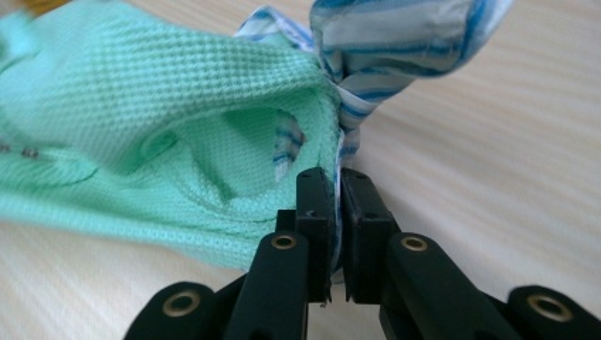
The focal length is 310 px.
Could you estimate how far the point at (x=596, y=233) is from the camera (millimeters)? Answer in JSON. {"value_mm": 119}
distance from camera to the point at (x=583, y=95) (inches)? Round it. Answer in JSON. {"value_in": 6}
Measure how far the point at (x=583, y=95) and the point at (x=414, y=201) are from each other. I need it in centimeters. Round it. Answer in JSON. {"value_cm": 10}
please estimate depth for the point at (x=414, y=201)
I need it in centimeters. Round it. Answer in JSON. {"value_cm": 13}
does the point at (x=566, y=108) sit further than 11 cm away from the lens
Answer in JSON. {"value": true}
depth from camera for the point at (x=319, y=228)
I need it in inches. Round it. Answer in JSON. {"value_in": 3}
